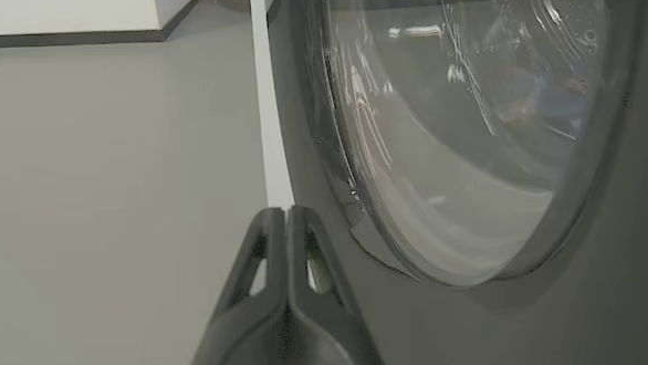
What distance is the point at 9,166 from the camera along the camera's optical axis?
38.44 inches

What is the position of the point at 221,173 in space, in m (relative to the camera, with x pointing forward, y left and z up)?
(0.935, 0.178, 0.016)

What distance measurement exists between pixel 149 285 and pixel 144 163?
0.32 metres

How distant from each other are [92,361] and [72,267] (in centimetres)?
17.7

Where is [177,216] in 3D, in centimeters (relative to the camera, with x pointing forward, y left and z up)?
(84.2, 22.9, -5.3)

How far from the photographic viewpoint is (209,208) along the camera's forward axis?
2.807ft

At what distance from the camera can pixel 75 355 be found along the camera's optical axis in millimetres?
631

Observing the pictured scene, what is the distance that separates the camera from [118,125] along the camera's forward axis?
1.10 meters

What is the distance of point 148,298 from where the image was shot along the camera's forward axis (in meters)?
0.70

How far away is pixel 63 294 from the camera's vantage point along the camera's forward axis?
0.71 metres

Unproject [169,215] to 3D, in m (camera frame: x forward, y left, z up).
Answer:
(0.842, 0.241, -0.051)

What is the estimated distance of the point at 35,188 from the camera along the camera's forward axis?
91.8 centimetres

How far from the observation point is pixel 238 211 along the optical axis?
849mm

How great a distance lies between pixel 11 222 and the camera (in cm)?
83.6
